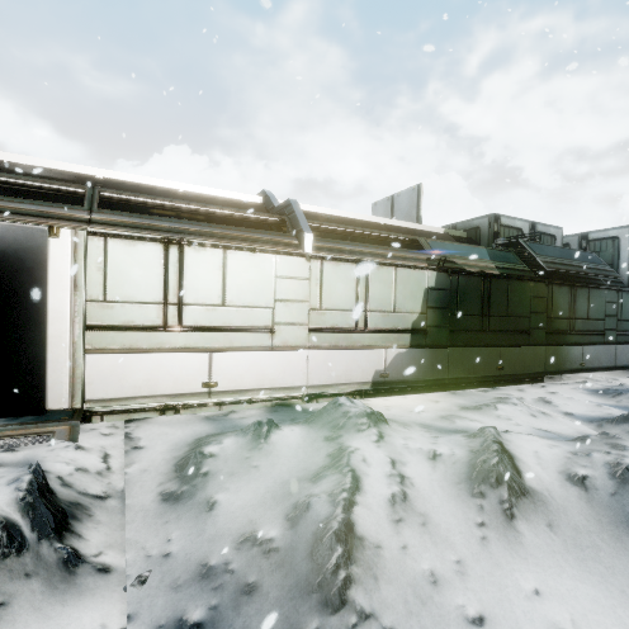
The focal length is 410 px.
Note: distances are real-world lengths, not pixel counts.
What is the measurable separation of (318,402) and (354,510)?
13.6 ft

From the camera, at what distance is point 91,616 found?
317 cm

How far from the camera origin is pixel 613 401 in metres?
8.96

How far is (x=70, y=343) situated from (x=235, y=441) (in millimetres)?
3129

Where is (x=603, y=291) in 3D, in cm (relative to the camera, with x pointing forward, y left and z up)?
(1193, -900, 73)

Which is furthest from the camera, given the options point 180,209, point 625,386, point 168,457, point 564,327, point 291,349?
point 564,327

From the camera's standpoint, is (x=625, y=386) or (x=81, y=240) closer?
(x=81, y=240)

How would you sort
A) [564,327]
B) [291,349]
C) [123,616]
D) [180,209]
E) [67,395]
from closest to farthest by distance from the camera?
1. [123,616]
2. [67,395]
3. [291,349]
4. [180,209]
5. [564,327]

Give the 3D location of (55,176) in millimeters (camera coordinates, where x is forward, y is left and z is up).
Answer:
(8420, 4996, 2668)

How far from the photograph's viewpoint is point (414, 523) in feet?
12.7

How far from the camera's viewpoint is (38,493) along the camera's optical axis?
3631 millimetres

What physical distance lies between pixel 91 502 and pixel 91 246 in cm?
370

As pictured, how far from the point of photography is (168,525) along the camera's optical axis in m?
4.16

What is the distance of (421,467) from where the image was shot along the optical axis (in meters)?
4.70

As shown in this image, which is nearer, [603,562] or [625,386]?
[603,562]

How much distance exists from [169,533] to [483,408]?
567cm

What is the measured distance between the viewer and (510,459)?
4.73 meters

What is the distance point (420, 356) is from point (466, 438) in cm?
365

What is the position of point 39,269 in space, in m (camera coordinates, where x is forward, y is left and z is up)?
(6.25, 3.94, 0.64)

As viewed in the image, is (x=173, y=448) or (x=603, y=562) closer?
(x=603, y=562)

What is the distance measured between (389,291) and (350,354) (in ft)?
5.35

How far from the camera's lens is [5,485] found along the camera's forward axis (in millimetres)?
3594

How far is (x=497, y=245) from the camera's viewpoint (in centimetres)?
1250
